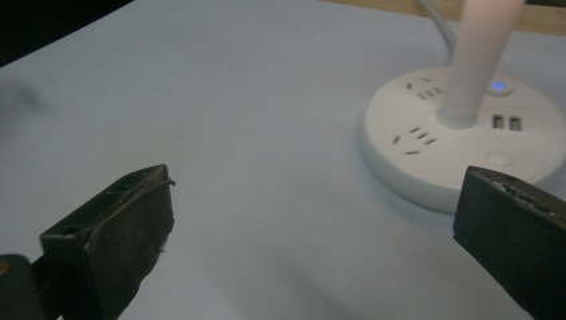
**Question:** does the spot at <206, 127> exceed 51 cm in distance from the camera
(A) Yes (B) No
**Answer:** B

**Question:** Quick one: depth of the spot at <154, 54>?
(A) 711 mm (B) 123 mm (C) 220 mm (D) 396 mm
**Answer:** D

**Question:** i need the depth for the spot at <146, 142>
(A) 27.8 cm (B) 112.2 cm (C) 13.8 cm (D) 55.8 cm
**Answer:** A

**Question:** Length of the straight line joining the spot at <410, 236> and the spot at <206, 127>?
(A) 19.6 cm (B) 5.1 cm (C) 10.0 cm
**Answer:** A

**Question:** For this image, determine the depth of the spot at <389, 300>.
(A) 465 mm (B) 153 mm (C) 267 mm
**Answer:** B

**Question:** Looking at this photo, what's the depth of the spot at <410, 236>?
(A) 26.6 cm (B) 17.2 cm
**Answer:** B

